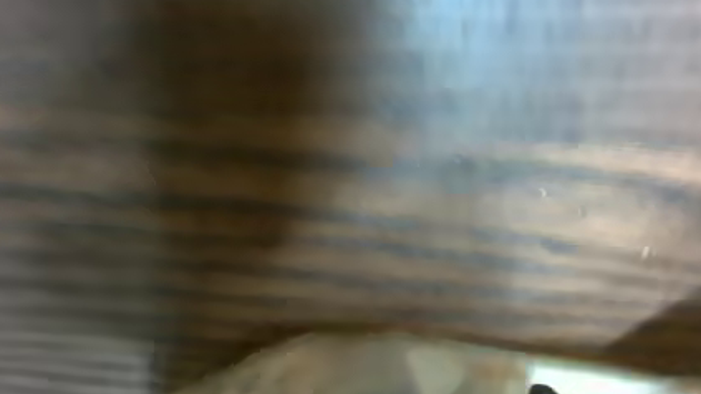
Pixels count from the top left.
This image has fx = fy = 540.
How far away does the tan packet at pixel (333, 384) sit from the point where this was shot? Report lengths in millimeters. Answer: 100
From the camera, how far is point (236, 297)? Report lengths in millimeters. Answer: 101
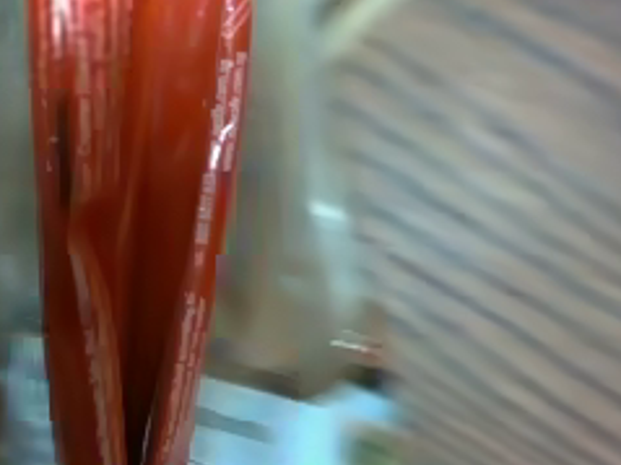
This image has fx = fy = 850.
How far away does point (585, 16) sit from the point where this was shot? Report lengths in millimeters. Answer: 150
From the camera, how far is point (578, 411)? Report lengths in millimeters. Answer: 147
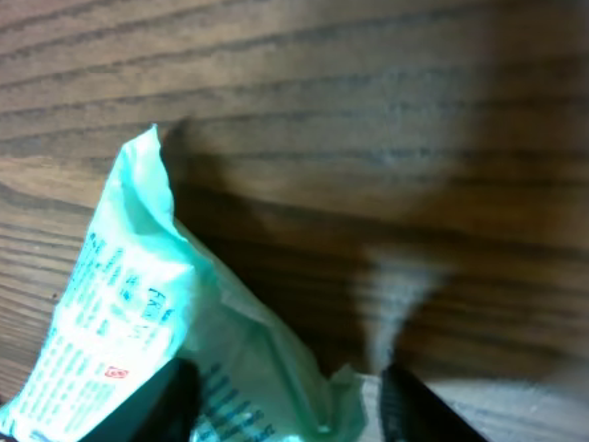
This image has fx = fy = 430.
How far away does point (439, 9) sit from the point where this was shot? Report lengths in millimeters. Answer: 71
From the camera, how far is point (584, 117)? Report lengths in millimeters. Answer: 69
